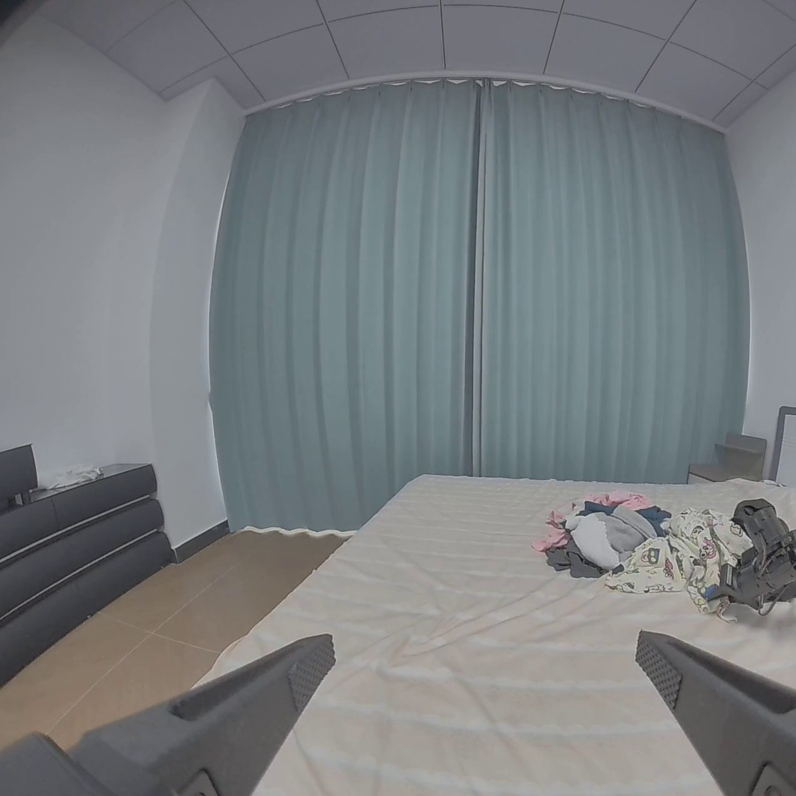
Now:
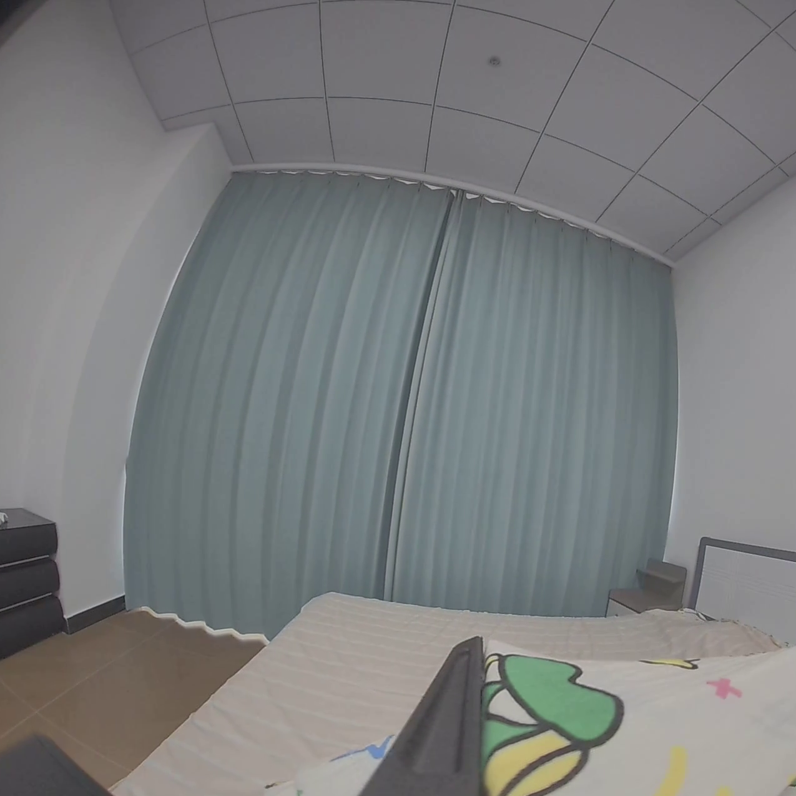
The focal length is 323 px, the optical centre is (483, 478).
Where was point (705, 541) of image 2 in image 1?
[784, 410]
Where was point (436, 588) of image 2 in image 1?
[521, 467]
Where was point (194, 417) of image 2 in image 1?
[268, 342]
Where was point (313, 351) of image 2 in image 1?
[372, 256]
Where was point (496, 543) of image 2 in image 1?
[576, 417]
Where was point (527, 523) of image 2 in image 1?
[604, 396]
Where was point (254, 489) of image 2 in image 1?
[338, 395]
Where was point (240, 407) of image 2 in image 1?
[311, 323]
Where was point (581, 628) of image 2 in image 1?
[666, 491]
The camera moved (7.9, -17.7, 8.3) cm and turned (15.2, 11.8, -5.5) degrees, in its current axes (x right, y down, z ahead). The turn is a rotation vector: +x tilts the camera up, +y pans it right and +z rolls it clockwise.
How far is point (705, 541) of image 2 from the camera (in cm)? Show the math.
In image 1: (784, 410)
Lens distortion: too large to triangulate
Depth by eye ≈ 162.4 cm
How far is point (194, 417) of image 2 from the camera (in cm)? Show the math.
In image 1: (268, 342)
Lens distortion: too large to triangulate
Depth by eye ≈ 136.6 cm
